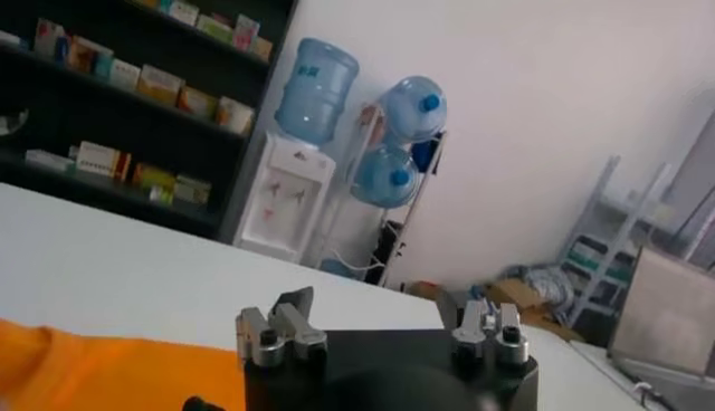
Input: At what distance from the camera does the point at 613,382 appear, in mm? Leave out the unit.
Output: 671
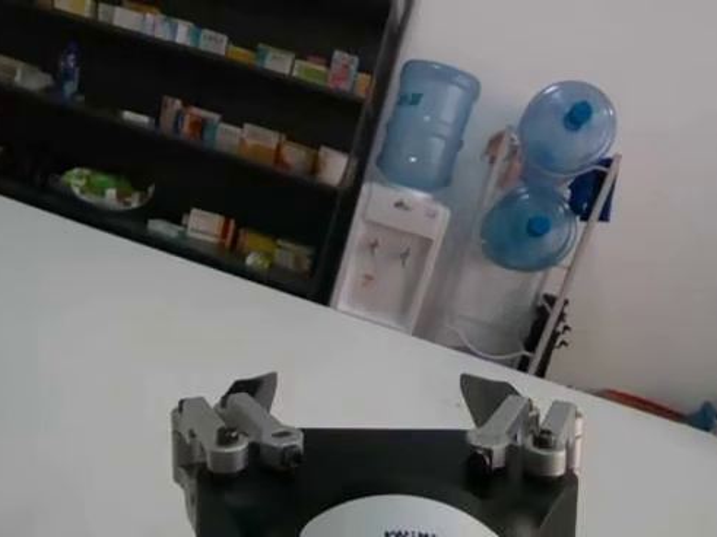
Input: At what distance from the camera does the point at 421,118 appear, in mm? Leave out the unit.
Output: 1523
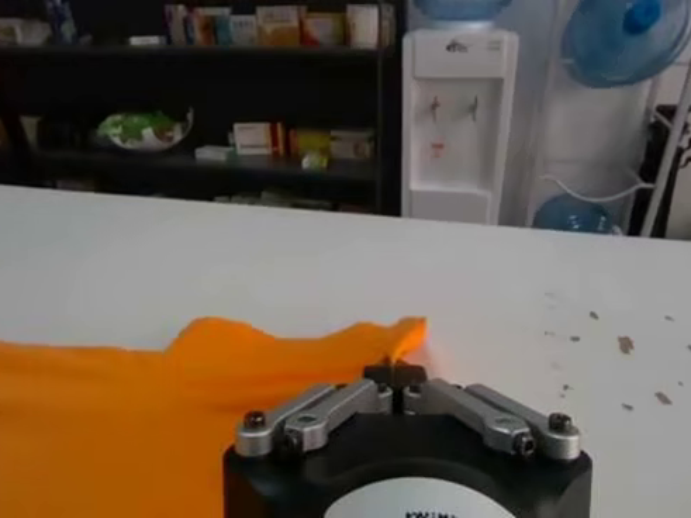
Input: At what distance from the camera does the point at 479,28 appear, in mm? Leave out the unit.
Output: 1200
